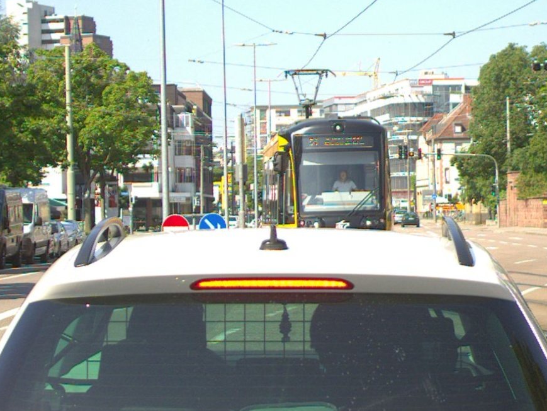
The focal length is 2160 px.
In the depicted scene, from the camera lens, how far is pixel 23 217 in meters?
67.0

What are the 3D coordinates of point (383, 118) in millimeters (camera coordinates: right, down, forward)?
(2482, -1957, 48542)

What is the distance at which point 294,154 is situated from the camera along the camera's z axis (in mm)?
48796

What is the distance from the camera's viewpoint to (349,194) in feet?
159

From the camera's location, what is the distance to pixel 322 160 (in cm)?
4862

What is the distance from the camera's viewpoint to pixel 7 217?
63.1 metres

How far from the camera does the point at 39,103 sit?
245 feet

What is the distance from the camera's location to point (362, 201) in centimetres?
4833

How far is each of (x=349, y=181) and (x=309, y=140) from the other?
140 centimetres

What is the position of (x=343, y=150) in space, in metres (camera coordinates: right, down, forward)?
(1.56, -1.20, 47.93)

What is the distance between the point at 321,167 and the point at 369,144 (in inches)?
100

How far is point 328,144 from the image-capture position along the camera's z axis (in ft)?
157

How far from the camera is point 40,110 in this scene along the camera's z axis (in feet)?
245

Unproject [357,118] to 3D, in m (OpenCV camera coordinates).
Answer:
(1.93, -2.00, 49.73)
